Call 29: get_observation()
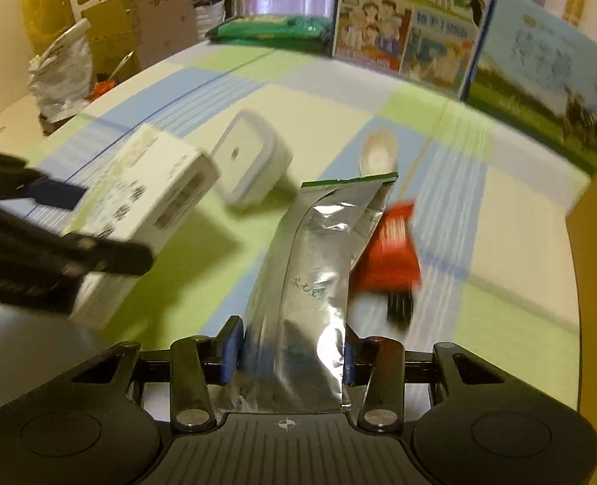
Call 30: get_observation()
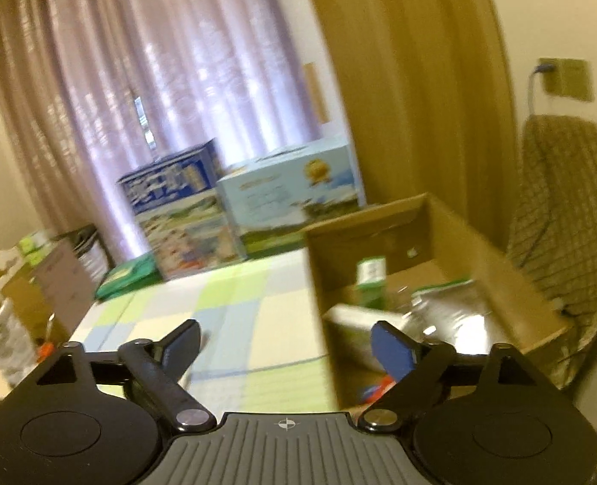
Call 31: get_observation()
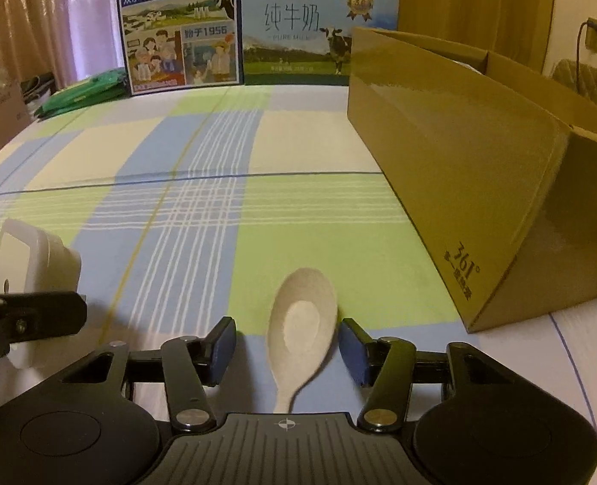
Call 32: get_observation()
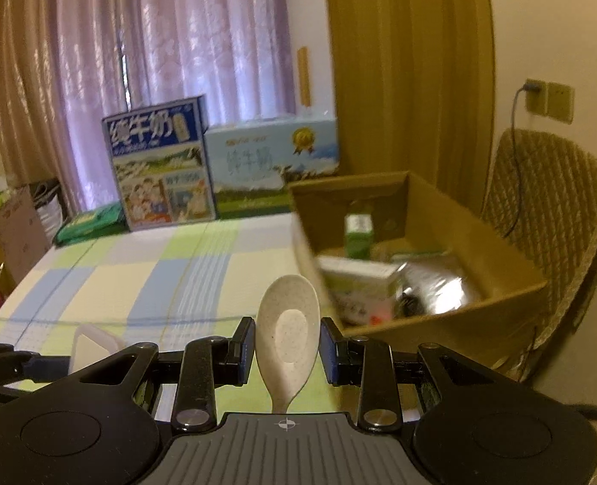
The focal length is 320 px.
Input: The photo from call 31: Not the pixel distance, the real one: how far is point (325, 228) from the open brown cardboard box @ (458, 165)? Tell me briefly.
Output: About 0.110 m apart.
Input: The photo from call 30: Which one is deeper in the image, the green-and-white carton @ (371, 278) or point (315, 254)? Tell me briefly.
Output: Point (315, 254), I'd say.
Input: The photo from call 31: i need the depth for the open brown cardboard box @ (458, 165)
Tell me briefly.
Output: 0.168 m.
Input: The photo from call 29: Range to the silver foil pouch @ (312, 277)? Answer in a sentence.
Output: The silver foil pouch @ (312, 277) sits about 0.110 m away.
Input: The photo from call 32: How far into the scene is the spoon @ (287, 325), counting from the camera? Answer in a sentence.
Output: Its depth is about 0.148 m.
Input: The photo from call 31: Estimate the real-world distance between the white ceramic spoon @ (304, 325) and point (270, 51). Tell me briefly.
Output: About 0.507 m, straight-line.
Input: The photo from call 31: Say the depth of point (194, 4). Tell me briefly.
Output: Depth: 0.415 m.
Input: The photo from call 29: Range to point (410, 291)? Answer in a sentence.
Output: It's roughly 0.190 m from the lens.
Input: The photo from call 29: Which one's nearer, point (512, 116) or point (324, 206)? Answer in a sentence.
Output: Point (324, 206) is in front.
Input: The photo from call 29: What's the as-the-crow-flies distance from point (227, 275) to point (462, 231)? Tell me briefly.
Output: Looks like 0.194 m.
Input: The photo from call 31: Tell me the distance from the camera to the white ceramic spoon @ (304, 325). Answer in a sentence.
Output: It's roughly 0.149 m from the lens.
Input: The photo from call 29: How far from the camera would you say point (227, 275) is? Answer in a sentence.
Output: I'd estimate 0.210 m.
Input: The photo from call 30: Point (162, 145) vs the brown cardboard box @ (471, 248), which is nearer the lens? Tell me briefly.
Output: The brown cardboard box @ (471, 248), it seems.
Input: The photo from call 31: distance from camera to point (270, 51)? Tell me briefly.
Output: About 0.489 m from the camera.
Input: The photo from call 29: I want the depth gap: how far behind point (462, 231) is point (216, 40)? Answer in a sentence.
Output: Point (216, 40) is farther by 0.230 m.
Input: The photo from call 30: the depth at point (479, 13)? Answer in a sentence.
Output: Point (479, 13) sits about 0.582 m away.
